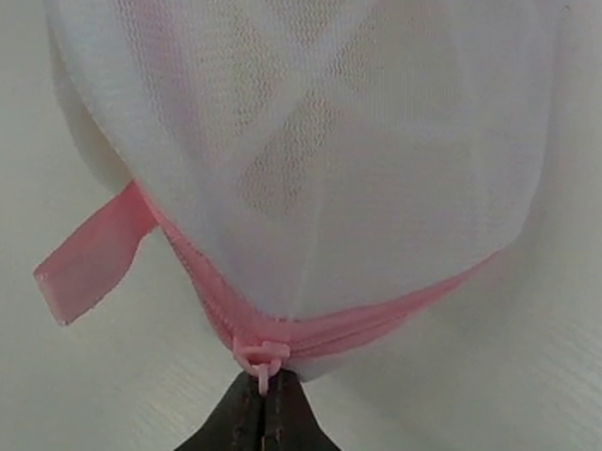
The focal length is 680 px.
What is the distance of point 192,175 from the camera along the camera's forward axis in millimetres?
122

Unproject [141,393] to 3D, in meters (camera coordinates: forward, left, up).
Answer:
(0.245, 0.059, -0.062)

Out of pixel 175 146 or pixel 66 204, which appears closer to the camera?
pixel 175 146

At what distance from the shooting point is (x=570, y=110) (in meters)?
0.22

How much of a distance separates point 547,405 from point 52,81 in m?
0.22

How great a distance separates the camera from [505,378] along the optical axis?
210 mm

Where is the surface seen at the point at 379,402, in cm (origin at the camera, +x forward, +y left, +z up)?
(22.0, -2.6, -5.8)

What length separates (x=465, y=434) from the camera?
210 mm

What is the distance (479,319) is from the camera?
0.706 feet

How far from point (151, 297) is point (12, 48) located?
12.4 cm

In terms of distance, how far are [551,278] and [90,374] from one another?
6.62 inches

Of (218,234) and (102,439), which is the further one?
(102,439)

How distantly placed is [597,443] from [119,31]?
0.577 feet

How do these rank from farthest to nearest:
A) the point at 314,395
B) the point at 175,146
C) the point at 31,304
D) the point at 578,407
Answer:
the point at 31,304 → the point at 314,395 → the point at 578,407 → the point at 175,146

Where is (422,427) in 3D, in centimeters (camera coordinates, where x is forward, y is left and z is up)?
(21.4, -3.9, -6.5)

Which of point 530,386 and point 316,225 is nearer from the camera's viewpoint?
point 316,225

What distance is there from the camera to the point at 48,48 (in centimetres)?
28.1

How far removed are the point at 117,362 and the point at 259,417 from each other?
6.02 inches

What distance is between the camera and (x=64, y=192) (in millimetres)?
268

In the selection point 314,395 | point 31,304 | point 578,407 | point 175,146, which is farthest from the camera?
point 31,304

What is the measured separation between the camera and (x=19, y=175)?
0.28 meters

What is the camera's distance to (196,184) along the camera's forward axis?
4.84 inches

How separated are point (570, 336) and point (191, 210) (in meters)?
0.14
